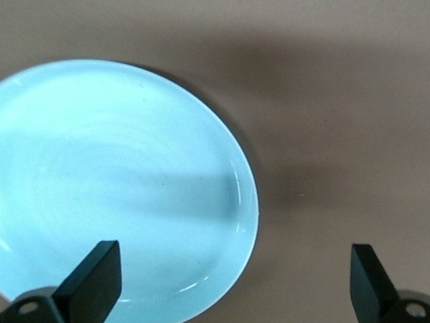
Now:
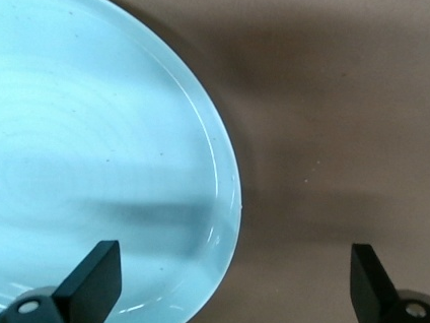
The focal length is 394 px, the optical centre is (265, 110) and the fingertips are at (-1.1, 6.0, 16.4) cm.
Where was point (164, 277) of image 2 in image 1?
[208, 261]
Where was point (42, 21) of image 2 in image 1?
[120, 92]
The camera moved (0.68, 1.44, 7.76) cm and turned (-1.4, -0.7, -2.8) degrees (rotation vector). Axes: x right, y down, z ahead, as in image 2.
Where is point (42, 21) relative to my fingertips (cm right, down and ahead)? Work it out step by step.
Match in image 1: (120, 92)
Lens distortion: small
With the camera's turn undone = (120, 92) rotated by (1.4, 0.7, 2.8) degrees = (126, 76)
Shift in x = 126 - 42 = 84 px
Pixels from centre = 126 - 265 = -139 px
Depth = (focal length * move right - pixels from centre * move ahead) / shift = (394 * 0.68 - (-139) * 7.76) / 84 = (267.92 - (-1078.64)) / 84 = 1346.56 / 84 = 16.0 cm
Right of the camera = (x - centre x) * depth / focal length = (42 - 265) * 16.0 / 394 = -9.1 cm
Down from the camera = (y - centre y) * depth / focal length = (21 - 110) * 16.0 / 394 = -3.6 cm
From the fingertips = (right, down, depth) - fingertips = (-9.1, -3.6, 16.0) - (-1.1, 6.0, 16.4) = (-8.0, -9.6, -0.4) cm
Between the fingers? no
